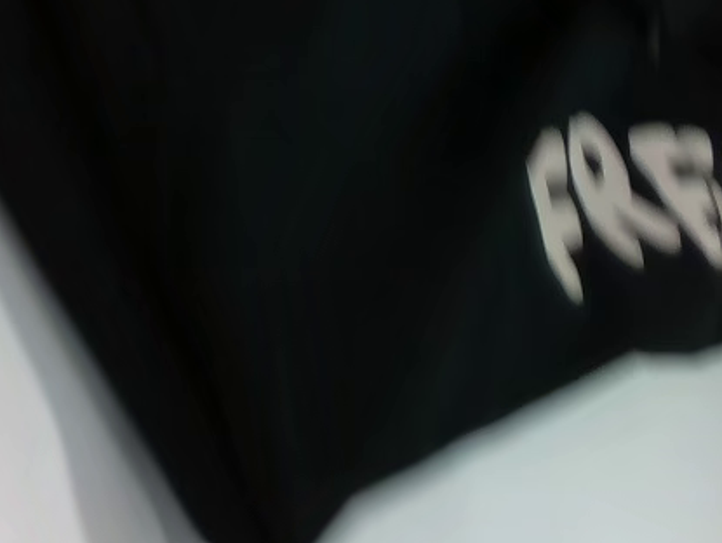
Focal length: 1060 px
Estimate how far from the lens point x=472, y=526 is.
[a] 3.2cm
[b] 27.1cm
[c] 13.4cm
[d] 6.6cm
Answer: b
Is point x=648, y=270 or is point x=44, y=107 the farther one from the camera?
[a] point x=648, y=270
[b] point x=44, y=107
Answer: a
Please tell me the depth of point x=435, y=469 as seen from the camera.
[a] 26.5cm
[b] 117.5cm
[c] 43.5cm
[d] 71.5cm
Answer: a
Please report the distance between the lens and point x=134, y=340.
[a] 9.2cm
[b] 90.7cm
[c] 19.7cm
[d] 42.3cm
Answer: c
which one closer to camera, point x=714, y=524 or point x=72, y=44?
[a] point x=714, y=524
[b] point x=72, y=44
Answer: b
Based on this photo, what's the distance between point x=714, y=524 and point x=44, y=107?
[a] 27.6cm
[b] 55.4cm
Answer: a
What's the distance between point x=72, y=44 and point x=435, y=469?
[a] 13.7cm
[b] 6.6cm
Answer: a
